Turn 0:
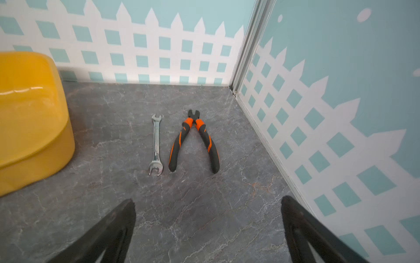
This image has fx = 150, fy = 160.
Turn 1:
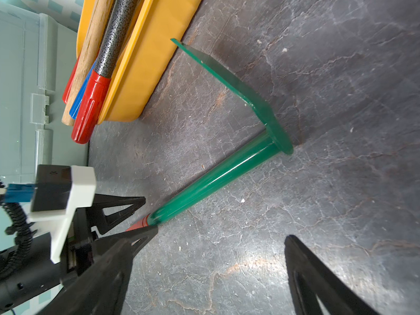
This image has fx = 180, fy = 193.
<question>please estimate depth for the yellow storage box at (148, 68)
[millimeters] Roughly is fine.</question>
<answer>240 millimeters</answer>
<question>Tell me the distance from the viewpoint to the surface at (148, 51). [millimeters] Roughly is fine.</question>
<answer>220 millimeters</answer>
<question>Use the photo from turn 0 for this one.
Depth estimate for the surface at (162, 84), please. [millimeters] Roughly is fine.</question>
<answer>422 millimeters</answer>
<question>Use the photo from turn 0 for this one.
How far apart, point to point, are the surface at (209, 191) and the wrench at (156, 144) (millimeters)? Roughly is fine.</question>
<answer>130 millimeters</answer>
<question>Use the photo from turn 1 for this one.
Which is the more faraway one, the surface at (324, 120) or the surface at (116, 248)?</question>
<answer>the surface at (324, 120)</answer>
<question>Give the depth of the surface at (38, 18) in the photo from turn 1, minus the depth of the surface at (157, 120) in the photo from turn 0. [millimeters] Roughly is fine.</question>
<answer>75 millimeters</answer>
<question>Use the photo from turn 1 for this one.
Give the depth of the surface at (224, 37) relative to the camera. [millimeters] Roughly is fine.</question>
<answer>205 millimeters</answer>
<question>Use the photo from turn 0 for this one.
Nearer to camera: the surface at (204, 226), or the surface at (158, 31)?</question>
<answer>the surface at (204, 226)</answer>
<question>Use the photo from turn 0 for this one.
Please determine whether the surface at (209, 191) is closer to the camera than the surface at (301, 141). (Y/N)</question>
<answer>Y</answer>
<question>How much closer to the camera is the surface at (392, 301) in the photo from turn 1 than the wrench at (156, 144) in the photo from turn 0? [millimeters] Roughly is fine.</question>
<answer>163 millimeters</answer>
